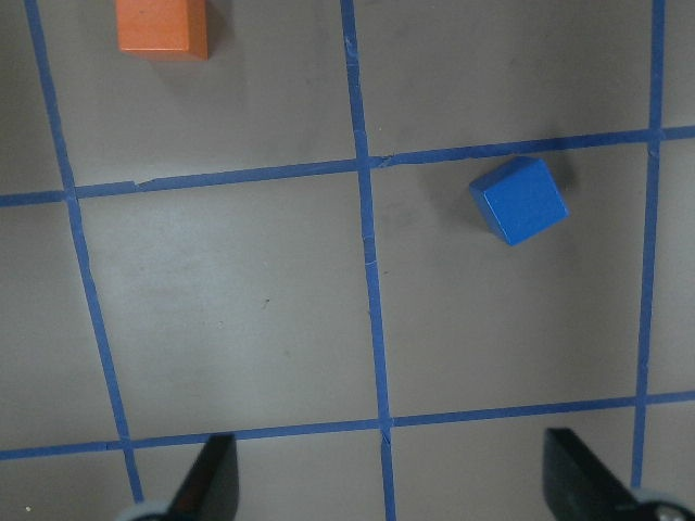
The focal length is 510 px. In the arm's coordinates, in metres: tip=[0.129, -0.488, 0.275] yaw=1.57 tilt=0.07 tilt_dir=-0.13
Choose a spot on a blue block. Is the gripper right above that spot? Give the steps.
Blue block: pixel (517, 198)
Where the gripper would land: (366, 270)
Offset right in the image ≈ 0.110 m
Offset up in the image ≈ 0.063 m
Image right, in the arm's axes = (cos(yaw), sin(yaw)) = (cos(1.57), sin(1.57)) = (0.001, 1.000)
Image up, in the arm's axes = (-sin(yaw), cos(yaw)) = (-1.000, 0.001)
Move = offset right · image right + offset up · image up = 0.110 · (0.001, 1.000) + 0.063 · (-1.000, 0.001) = (-0.063, 0.110) m
New position = tip + move = (0.129, -0.488) + (-0.063, 0.110) = (0.066, -0.378) m
Length of the move = √((-0.063)² + 0.110²) = 0.127 m
Lined up (within 0.02 m)? 0.127 ≥ 0.02, so no
